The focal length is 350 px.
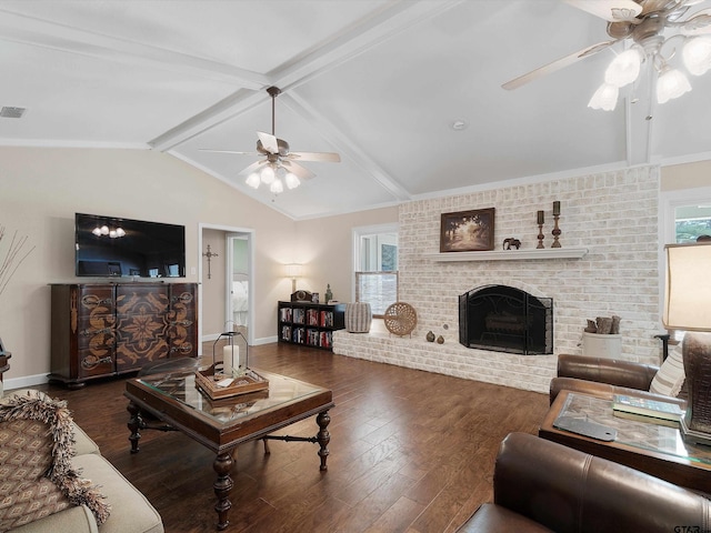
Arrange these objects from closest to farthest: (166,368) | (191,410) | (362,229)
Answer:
1. (191,410)
2. (166,368)
3. (362,229)

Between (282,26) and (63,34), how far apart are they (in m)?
1.48

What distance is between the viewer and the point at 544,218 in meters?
4.21

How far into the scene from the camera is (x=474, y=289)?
4.71m

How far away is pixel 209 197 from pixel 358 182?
243cm

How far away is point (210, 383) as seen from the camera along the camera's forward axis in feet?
7.00

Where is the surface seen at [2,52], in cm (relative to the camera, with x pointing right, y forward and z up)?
(-250, 245, 152)

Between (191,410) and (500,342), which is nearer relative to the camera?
(191,410)

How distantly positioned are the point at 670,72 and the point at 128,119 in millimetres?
4717

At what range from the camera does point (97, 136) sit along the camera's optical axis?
4195mm

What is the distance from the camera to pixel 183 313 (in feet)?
15.6

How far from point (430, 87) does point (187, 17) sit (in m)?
2.01

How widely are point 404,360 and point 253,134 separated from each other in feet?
11.9

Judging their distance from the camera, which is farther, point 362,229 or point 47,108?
point 362,229

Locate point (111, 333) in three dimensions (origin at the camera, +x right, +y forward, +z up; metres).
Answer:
(-2.86, 4.05, -0.79)

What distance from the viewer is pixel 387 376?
4.32 meters

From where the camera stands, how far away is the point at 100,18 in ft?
7.66

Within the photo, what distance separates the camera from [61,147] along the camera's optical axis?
4.13 metres

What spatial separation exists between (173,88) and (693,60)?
3.78m

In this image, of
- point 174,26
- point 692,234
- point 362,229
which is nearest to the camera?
point 174,26

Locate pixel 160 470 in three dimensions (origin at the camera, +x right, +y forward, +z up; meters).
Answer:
(-1.27, 2.25, -1.32)

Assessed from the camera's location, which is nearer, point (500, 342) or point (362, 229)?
point (500, 342)

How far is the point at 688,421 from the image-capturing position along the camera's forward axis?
4.49 feet
